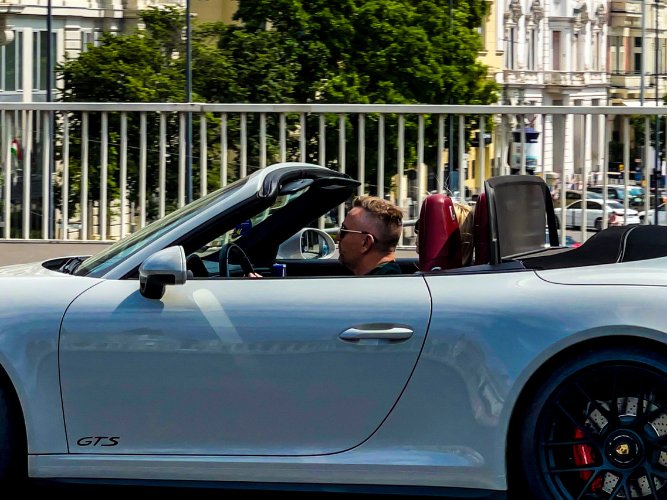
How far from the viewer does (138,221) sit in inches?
637

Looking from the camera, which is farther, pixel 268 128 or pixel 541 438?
pixel 268 128

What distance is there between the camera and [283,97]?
63.7 metres

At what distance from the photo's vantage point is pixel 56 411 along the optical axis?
6503 millimetres

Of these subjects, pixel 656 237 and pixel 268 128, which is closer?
pixel 656 237

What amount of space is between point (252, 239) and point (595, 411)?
4.86ft

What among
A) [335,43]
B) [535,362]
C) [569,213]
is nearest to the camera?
[535,362]

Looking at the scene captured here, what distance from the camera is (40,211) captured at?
1634 centimetres

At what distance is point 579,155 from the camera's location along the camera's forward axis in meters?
14.2

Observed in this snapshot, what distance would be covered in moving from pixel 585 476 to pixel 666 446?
273 mm

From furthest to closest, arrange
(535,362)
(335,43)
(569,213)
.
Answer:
(335,43) → (569,213) → (535,362)

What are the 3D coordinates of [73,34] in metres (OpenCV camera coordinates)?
(-8.39, -6.95, 64.27)

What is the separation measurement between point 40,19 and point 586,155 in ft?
164

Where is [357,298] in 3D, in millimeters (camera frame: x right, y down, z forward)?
(77, 153, 6414)

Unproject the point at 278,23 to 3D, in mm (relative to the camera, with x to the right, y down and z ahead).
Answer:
(-1857, -7636, 66985)

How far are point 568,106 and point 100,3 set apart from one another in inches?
2112

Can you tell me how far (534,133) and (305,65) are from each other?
5255 cm

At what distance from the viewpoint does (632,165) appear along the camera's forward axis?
14.4 meters

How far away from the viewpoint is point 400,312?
6.34 metres

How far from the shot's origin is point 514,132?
1474 centimetres

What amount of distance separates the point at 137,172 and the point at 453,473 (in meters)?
9.92

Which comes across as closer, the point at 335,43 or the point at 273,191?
the point at 273,191

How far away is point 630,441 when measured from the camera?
6129mm
